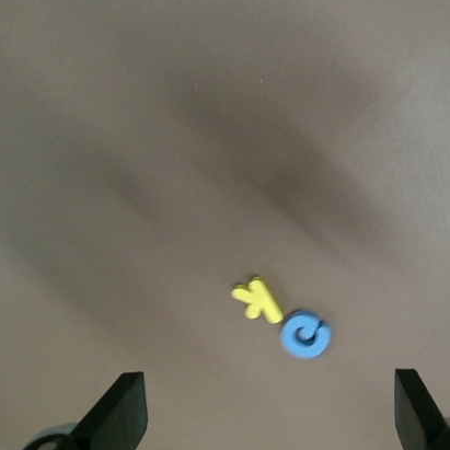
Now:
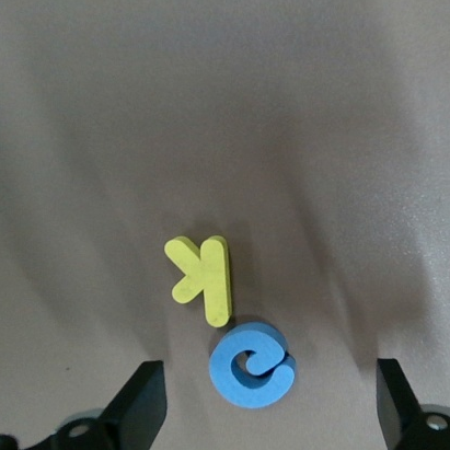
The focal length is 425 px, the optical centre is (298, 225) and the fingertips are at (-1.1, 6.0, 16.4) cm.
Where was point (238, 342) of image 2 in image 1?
[291, 325]
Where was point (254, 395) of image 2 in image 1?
[310, 350]
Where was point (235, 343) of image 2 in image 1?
[290, 326]
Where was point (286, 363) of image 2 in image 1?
[322, 328]
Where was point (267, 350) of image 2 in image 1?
[308, 324]
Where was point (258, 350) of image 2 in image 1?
[305, 325]
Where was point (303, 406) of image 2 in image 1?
[342, 347]
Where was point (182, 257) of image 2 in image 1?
[243, 295]
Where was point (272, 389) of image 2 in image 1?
[319, 344]
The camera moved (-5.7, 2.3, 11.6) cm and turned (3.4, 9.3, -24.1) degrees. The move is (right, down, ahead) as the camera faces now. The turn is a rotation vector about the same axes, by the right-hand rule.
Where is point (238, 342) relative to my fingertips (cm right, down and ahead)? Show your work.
In image 1: (291, 325)
Lens distortion: small
Without the rotation = (291, 325) rotated by (-3.4, -9.3, 24.1) degrees = (175, 327)
Disparity in x = 175 − 238 = -63 px
Pixels from centre = 175 − 298 = -123 px
Depth = (focal length × move right − pixels from centre × move ahead) / disparity = (425 × (-5.7) − (-123) × 11.6) / (-63) = (-2422.5 − (-1426.8)) / (-63) = -995.7 / (-63) = 15.8 cm
Right of the camera = (x − centre x) × depth / focal length = (238 − 298) × 15.8 / 425 = -2.2 cm
Down from the camera = (y − centre y) × depth / focal length = (342 − 225) × 15.8 / 425 = 4.3 cm
Offset = (right, down, depth) − fingertips = (-2.2, 4.3, 15.8) − (-1.1, 6.0, 16.4) = (-1.1, -1.7, -0.6) cm
If I closed now, would that point be between the fingertips? maybe
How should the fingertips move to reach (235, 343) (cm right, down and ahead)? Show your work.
In image 1: (290, 326)
Lens distortion: small
Without the rotation = (290, 326) rotated by (-3.4, -9.3, 24.1) degrees = (174, 328)
Disparity in x = 174 − 235 = -61 px
Pixels from centre = 174 − 298 = -124 px
Depth = (focal length × move right − pixels from centre × move ahead) / disparity = (425 × (-5.7) − (-124) × 11.6) / (-61) = (-2422.5 − (-1438.4)) / (-61) = -984.1 / (-61) = 16.1 cm
Right of the camera = (x − centre x) × depth / focal length = (235 − 298) × 16.1 / 425 = -2.4 cm
Down from the camera = (y − centre y) × depth / focal length = (343 − 225) × 16.1 / 425 = 4.5 cm
Offset = (right, down, depth) − fingertips = (-2.4, 4.5, 16.1) − (-1.1, 6.0, 16.4) = (-1.3, -1.5, -0.3) cm
If I closed now, would that point be between the fingertips? maybe
